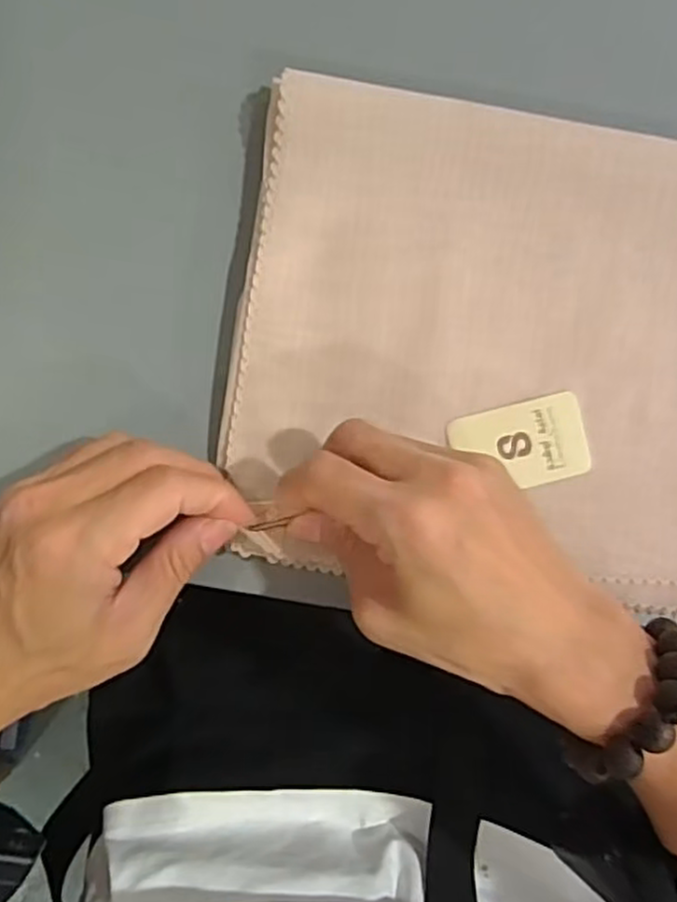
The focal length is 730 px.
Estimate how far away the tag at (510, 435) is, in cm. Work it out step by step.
Edge pixels: (447, 445), (581, 412)
Physical size: about 6.5 cm
Size in the image = sqrt((581 - 447)^2 + (445 - 412)^2) = 138 px
Distance from the camera = focal length * physical size / size in the image = 730 * 6.5 / 138 = 34.4 cm
